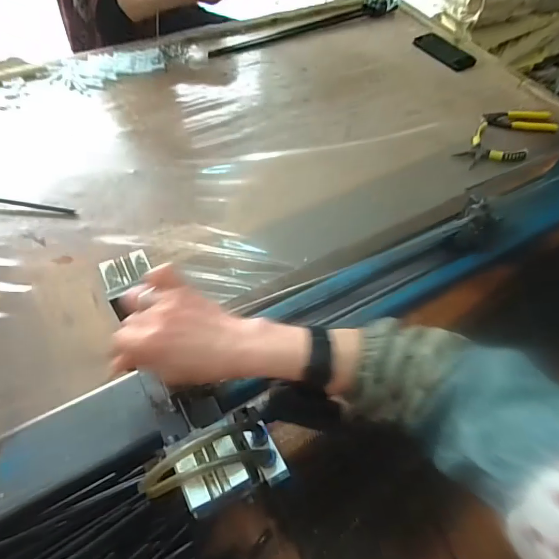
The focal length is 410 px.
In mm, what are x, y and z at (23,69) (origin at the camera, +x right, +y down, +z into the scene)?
(-564, -464, 922)

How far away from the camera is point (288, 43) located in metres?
1.069

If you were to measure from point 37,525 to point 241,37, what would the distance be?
1.092 m

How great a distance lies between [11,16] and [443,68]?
195.8cm

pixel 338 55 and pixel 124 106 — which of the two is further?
pixel 338 55

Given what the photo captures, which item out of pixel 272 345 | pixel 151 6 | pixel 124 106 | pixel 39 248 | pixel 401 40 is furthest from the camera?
pixel 401 40

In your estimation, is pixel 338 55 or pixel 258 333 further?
pixel 338 55

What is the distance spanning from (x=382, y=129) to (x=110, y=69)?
0.615 metres

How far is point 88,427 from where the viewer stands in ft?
1.409

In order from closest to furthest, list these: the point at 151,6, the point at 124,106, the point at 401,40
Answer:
the point at 124,106 → the point at 151,6 → the point at 401,40

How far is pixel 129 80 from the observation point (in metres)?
0.918

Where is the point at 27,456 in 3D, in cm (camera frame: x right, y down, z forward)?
(-25.0, 17.6, 41.2)

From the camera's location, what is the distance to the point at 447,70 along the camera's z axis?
101.1 centimetres

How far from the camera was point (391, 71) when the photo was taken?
102.2cm

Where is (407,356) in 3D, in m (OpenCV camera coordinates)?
(0.108, 0.065, 0.340)

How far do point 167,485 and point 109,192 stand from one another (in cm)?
56.7

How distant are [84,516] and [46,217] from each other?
49.2 cm

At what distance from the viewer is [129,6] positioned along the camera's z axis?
0.946 m

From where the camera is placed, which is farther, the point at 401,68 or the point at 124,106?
the point at 401,68

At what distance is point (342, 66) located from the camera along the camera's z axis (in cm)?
102.7

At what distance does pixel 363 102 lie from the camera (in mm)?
947

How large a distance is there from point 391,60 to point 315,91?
0.259m

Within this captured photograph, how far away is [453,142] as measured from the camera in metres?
0.854
